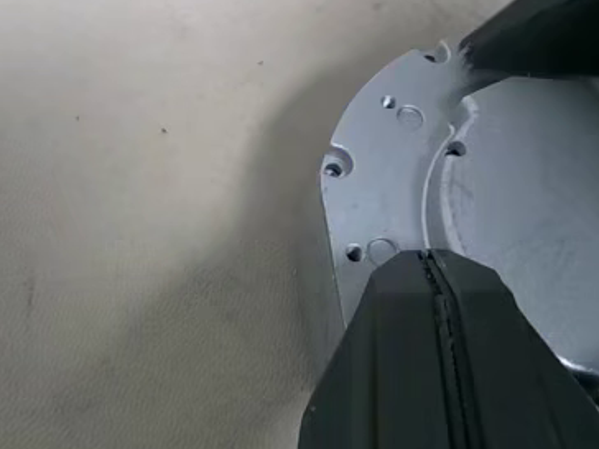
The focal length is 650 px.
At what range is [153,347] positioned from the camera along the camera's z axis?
0.397 ft

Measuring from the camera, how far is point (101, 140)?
136mm

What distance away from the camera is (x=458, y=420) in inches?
2.36

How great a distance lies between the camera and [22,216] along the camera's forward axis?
127 millimetres

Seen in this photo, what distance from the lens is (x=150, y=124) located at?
0.139 metres

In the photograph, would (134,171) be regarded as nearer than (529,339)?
No

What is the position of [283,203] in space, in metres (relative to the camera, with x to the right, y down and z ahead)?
(-0.003, -0.005, 0.138)

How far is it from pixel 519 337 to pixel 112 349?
7.7cm

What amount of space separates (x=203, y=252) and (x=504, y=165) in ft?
0.197

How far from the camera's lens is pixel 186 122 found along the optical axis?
141mm

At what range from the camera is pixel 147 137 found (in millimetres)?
138

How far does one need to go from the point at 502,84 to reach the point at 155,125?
71 mm

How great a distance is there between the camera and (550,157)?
0.118 metres

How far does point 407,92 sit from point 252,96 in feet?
0.134

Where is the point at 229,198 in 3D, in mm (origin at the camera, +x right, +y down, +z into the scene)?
(-14, -5, 136)

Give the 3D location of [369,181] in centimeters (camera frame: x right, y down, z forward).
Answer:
(1.2, -0.7, 11.0)

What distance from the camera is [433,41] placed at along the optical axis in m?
0.162

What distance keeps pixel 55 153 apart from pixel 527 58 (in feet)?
0.308

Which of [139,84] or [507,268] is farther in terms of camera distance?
[139,84]

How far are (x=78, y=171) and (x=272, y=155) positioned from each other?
39 mm

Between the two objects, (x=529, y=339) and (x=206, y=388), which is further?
(x=206, y=388)

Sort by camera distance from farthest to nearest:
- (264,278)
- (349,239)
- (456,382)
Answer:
(264,278), (349,239), (456,382)

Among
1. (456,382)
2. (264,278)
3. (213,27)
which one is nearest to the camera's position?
(456,382)
